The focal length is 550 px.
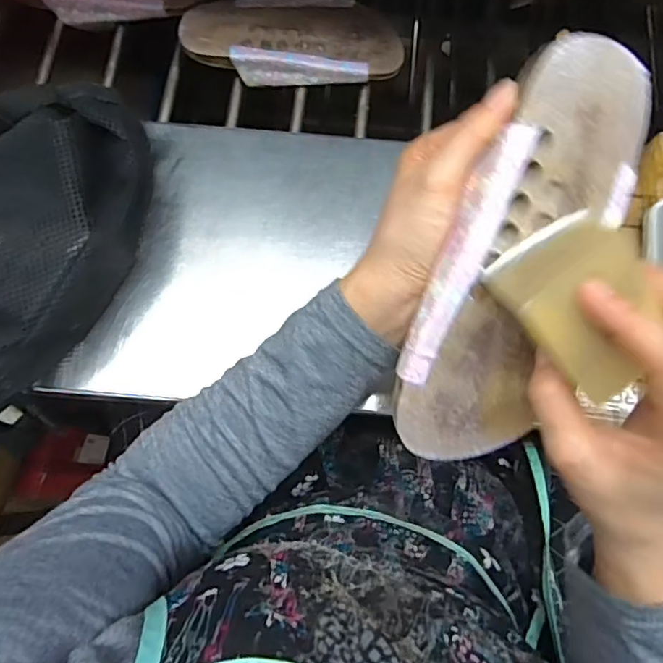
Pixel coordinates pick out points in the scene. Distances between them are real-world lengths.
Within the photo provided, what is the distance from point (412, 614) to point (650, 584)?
0.109 metres

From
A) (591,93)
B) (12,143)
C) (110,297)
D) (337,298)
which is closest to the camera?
(591,93)

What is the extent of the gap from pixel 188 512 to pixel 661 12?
0.639m

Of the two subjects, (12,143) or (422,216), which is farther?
(12,143)

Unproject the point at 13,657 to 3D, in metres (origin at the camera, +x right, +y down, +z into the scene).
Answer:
(-0.100, 0.101, 0.194)

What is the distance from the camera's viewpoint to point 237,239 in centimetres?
45.6

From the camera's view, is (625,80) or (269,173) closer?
(625,80)

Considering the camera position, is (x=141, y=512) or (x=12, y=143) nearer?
(x=141, y=512)

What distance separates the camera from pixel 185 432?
0.325 metres

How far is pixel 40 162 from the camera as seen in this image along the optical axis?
1.265 ft

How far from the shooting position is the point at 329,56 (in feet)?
1.669

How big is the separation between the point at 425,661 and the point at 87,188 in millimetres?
343

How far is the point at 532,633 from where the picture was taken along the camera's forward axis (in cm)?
42.6

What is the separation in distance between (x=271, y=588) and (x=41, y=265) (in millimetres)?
263

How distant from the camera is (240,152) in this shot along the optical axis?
1.545 ft

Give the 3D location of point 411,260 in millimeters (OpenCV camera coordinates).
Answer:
(39, -35, 264)

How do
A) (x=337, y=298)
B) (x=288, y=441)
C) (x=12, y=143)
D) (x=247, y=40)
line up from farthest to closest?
(x=247, y=40) → (x=12, y=143) → (x=288, y=441) → (x=337, y=298)

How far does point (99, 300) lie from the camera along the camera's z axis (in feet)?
1.418

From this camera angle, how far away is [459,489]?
1.534 feet

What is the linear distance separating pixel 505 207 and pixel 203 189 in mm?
301

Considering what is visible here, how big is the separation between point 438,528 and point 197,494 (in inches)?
7.33

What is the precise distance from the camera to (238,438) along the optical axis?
1.036 ft

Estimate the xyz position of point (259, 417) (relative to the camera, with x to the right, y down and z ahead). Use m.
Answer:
(-0.038, 0.046, 0.310)
